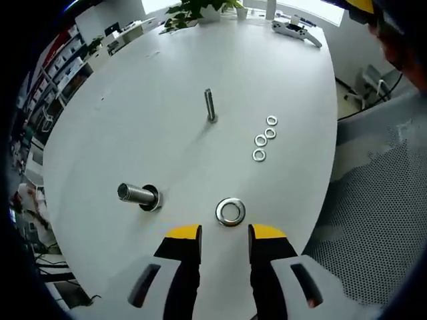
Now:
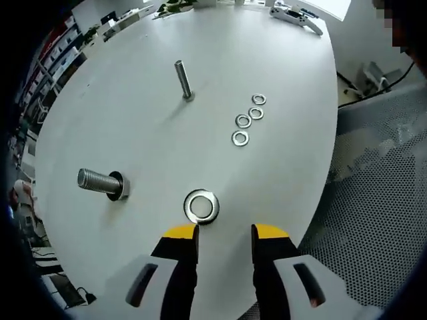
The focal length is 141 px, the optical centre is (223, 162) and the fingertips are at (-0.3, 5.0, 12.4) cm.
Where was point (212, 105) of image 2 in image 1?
[233, 126]
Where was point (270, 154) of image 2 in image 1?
[283, 167]
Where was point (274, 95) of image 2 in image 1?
[284, 115]
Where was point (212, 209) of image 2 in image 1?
[239, 214]
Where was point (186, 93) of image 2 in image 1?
[210, 115]
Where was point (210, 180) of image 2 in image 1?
[235, 189]
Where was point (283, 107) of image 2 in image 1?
[291, 126]
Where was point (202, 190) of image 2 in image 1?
[231, 198]
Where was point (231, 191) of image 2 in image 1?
[254, 198]
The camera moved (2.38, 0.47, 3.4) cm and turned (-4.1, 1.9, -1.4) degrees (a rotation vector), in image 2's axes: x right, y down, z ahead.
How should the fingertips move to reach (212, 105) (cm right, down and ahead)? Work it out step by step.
Same point in image 1: (233, 126)
Lens distortion: too large to triangulate
Estimated depth ~ 17.1 cm
Right of the camera ~ -1.4 cm
Down from the camera ~ -7.3 cm
Offset = (right, down, depth) - fingertips = (-1.4, -7.3, 17.1) - (-0.3, 5.0, 12.4) = (-1.1, -12.3, 4.7) cm
Between the fingers? no
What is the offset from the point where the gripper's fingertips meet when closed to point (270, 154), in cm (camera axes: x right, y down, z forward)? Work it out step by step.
Same point in image 1: (283, 167)
Lens distortion: small
With the camera's turn undone = (283, 167) rotated by (4.1, -1.9, 1.4) degrees = (278, 158)
Shift in x = 278 - 270 = 8 px, too small to triangulate
Estimated depth ~ 15.2 cm
Right of the camera ~ 5.3 cm
Down from the camera ~ -0.9 cm
Offset = (right, down, depth) - fingertips = (5.3, -0.9, 15.2) - (-0.3, 5.0, 12.4) = (5.6, -5.9, 2.8) cm
Between the fingers? no
